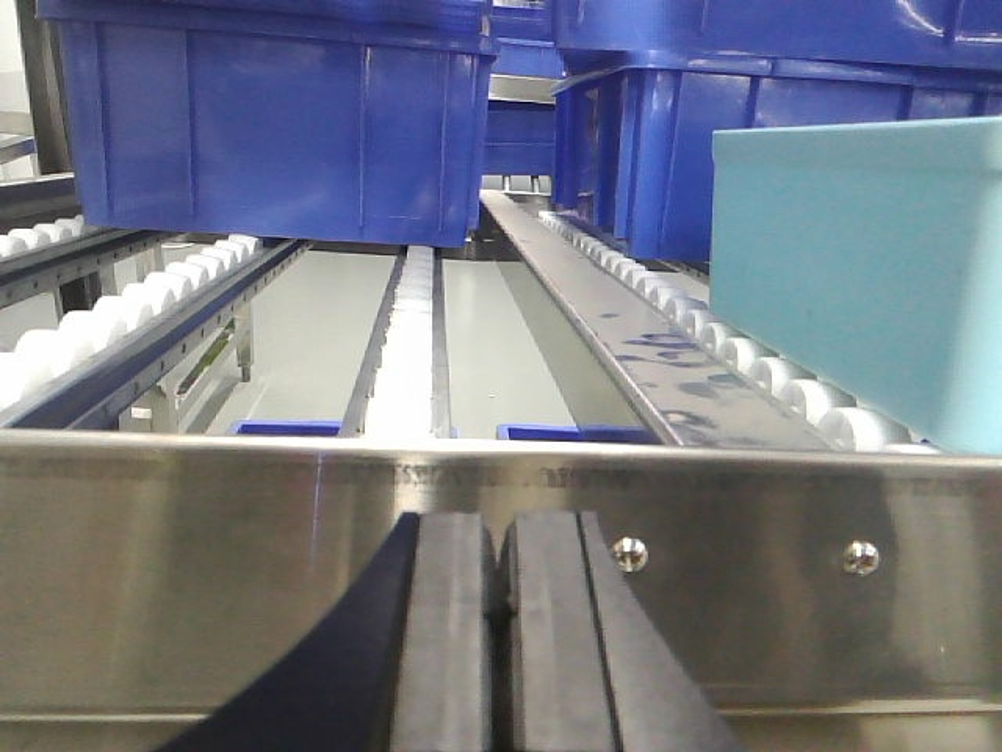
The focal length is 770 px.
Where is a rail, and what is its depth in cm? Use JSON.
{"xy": [235, 549], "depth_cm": 18.1}
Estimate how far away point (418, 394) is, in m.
0.322
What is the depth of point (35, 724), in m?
0.193
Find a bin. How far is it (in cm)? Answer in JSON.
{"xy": [863, 265], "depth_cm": 29.0}
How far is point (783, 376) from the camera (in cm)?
34.6
